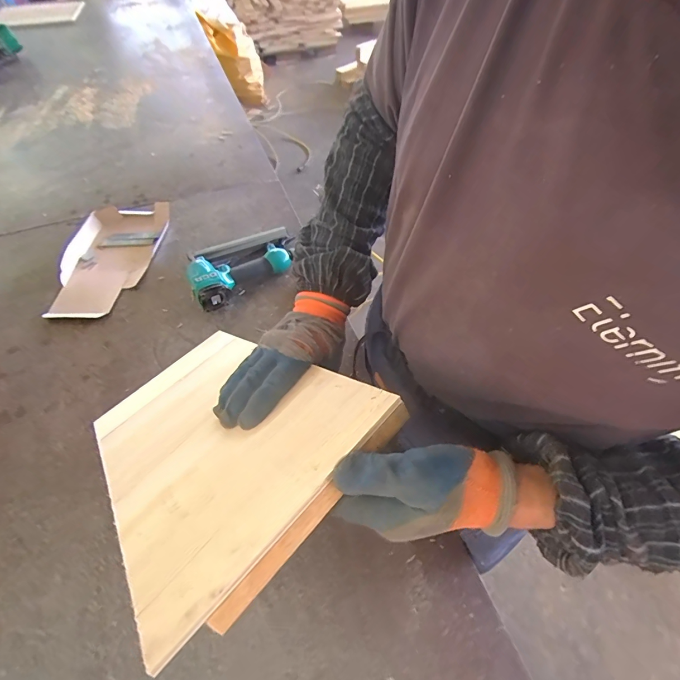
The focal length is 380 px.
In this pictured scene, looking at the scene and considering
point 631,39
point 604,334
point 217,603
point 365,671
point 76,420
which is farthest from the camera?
point 76,420

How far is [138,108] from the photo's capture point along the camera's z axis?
3.858 feet

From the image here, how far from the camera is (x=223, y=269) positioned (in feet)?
2.353

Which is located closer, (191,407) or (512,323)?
(512,323)

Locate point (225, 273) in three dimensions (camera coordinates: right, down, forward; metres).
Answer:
(-0.213, -0.123, 0.698)

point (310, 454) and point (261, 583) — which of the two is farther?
point (310, 454)

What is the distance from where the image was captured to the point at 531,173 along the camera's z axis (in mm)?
196

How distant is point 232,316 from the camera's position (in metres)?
0.702

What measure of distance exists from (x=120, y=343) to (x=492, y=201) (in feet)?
2.168

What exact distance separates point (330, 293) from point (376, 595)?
362 mm

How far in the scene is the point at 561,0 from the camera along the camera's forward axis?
0.542 ft

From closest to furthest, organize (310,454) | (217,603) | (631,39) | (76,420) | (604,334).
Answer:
(631,39) → (604,334) → (217,603) → (310,454) → (76,420)

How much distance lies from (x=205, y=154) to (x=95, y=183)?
11.18 inches

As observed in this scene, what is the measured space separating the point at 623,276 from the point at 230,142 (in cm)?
113.1

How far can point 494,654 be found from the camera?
1.384ft

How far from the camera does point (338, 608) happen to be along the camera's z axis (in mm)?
434

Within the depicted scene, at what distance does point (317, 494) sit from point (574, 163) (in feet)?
0.808

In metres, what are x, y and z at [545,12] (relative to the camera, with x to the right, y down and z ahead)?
(0.094, -0.150, 0.172)

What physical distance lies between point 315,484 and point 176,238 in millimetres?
731

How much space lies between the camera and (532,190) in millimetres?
198

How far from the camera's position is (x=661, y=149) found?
14.8 cm

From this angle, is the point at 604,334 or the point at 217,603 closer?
the point at 604,334

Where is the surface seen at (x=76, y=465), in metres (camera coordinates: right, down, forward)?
(-0.384, 0.183, 0.548)
